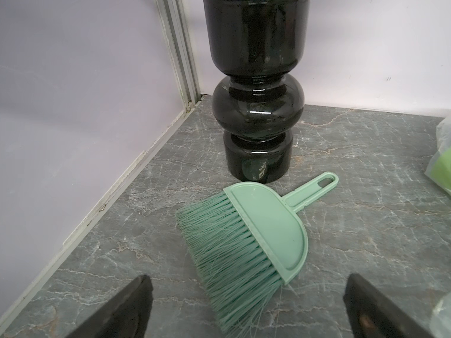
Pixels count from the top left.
Operator: What is the distance that the fingertips are from the black vase? Measure in mm.
Robot: 161 millimetres
Operator: Depth to the green hand brush, please. Measure in mm.
Robot: 214 millimetres
Operator: Do we move right or left to line up with the green hand brush?
Robot: right
